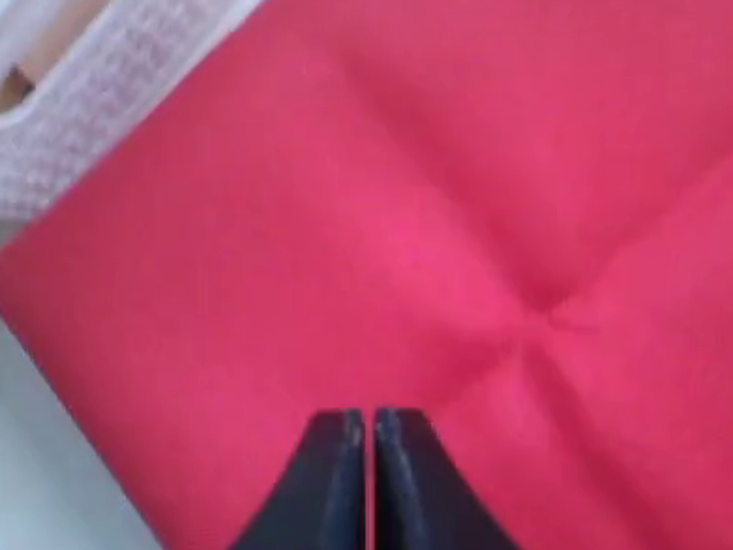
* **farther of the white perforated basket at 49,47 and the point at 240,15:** The point at 240,15.
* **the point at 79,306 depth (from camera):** 11.7 inches.
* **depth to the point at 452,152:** 10.7 inches.
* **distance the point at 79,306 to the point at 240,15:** 4.3 inches.
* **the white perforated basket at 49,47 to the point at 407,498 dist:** 8.3 inches.
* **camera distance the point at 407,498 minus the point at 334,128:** -7.5 inches.
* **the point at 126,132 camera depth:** 12.1 inches.
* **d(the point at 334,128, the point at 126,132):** 3.0 inches.
